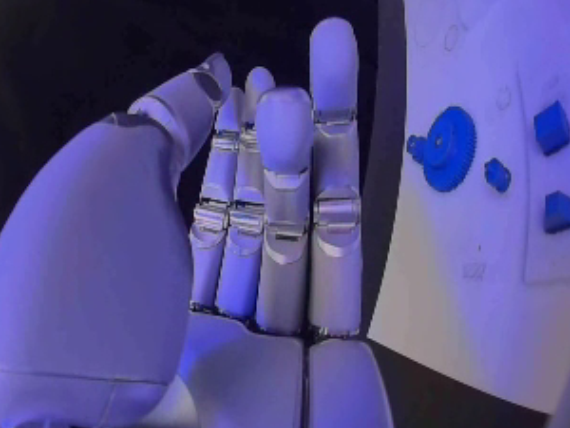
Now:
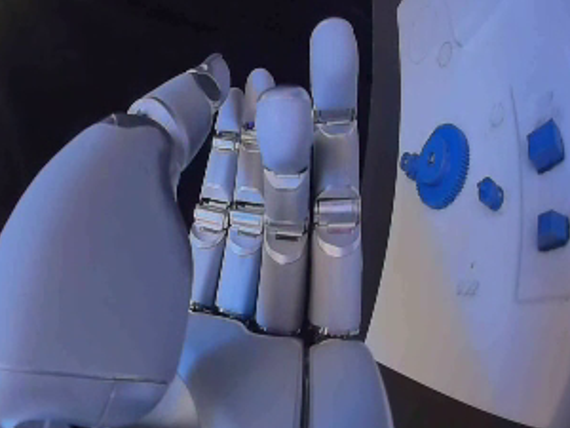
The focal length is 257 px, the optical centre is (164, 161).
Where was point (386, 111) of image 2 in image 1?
[392, 95]
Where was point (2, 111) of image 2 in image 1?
[5, 98]
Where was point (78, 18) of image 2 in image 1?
[81, 3]
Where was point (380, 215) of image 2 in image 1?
[386, 200]
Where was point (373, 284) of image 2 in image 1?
[378, 270]
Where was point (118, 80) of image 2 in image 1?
[122, 65]
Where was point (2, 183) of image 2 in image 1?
[6, 170]
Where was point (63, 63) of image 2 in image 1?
[66, 49]
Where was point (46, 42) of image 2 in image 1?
[49, 29]
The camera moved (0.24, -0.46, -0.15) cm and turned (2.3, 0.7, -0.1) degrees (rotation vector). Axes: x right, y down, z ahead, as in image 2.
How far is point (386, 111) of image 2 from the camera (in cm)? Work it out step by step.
Match in image 1: (392, 95)
Lens distortion: too large to triangulate
Depth by eye ≈ 26.5 cm
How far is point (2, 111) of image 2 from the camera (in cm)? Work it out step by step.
Match in image 1: (5, 98)
Lens distortion: too large to triangulate
Depth by eye ≈ 83.4 cm
